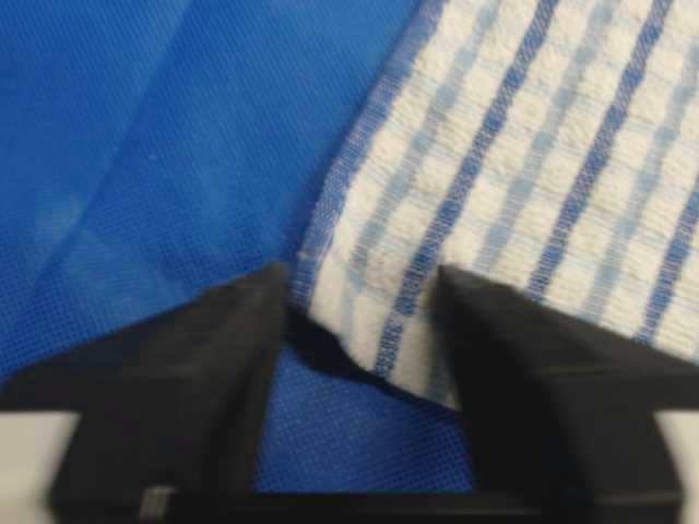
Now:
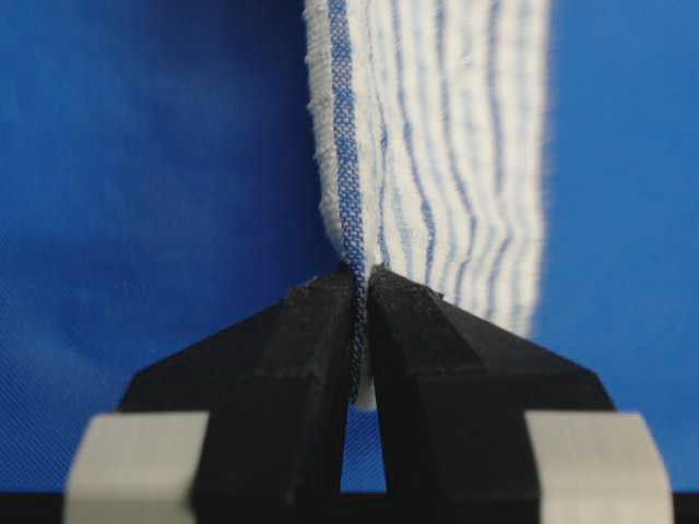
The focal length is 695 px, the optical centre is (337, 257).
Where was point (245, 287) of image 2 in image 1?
out of view
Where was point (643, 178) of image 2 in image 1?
out of view
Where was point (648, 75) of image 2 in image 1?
out of view
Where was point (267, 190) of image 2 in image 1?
out of view
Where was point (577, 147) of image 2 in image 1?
out of view
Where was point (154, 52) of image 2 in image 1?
out of view
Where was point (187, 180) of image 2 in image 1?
out of view
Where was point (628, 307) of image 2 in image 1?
out of view
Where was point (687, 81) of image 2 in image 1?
out of view
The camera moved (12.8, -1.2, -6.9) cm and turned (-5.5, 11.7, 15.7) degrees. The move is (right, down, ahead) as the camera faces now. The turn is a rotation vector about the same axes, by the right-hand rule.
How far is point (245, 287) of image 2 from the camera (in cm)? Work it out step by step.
In image 1: out of view, so can't triangulate
Estimated depth ~ 25.6 cm
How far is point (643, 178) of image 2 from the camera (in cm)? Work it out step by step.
In image 1: out of view, so can't triangulate
Estimated depth ~ 28.3 cm
